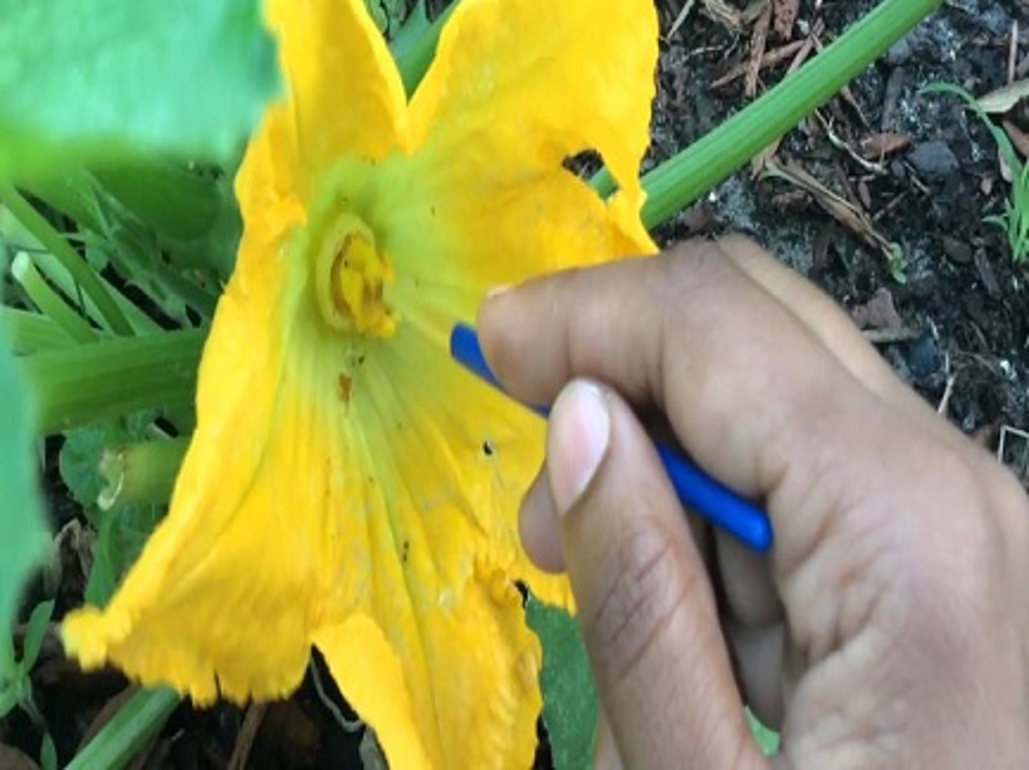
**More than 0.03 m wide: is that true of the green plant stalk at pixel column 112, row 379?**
no

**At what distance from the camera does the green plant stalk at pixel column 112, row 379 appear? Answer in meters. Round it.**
The camera is 0.59 m from the green plant stalk at pixel column 112, row 379.

